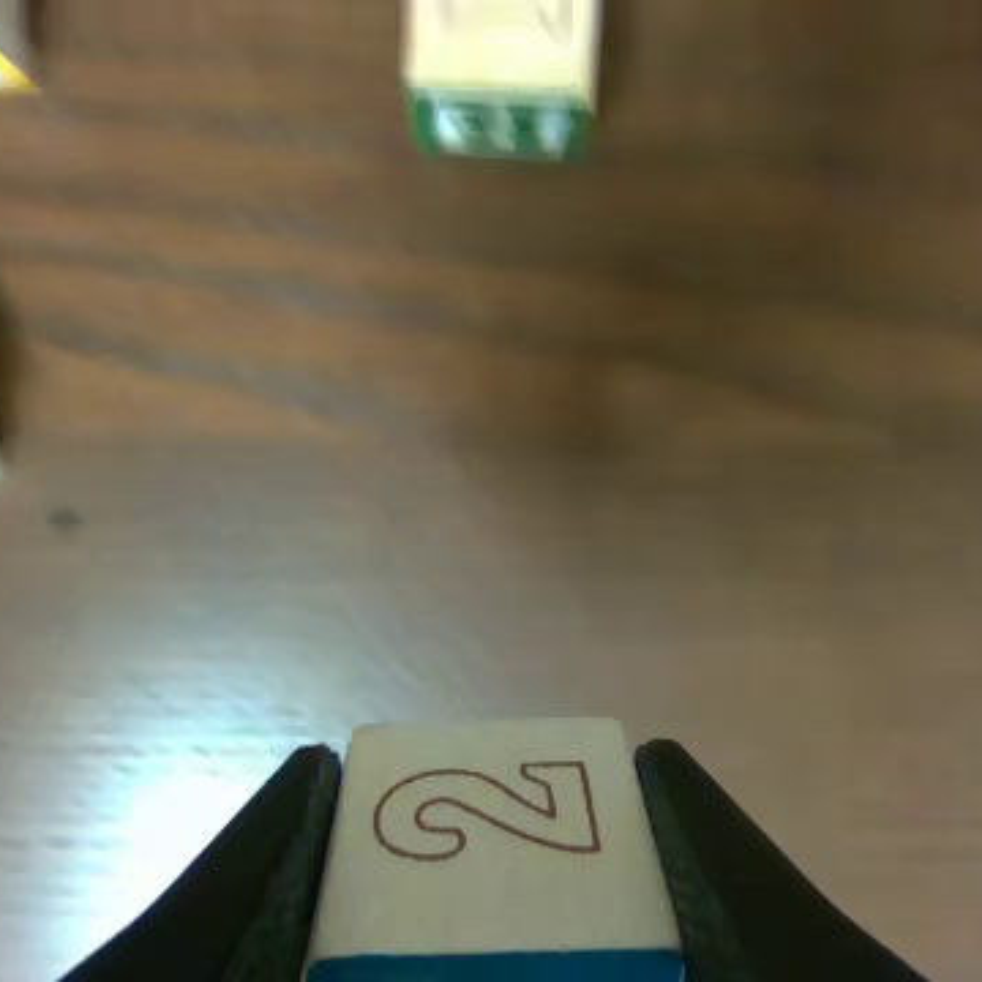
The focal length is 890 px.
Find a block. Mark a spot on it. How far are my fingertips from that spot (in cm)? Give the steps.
Where the fingertips would meet: at (472, 812), depth: about 9.5 cm
Block: at (492, 885), depth: about 7.2 cm
Forward = object depth - fingertip depth = 7.2 - 9.5 = -2.3 cm
Right of the fingertips: about 0.2 cm
Down from the fingertips: about -0.2 cm
Distance = sqrt(forward^2 + right^2 + down^2) = sqrt((-2.3)^2 + 0.2^2 + (-0.2)^2) = 2.3 cm
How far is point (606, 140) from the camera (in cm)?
16.8
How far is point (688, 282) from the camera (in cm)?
17.0
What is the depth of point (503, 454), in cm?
17.1
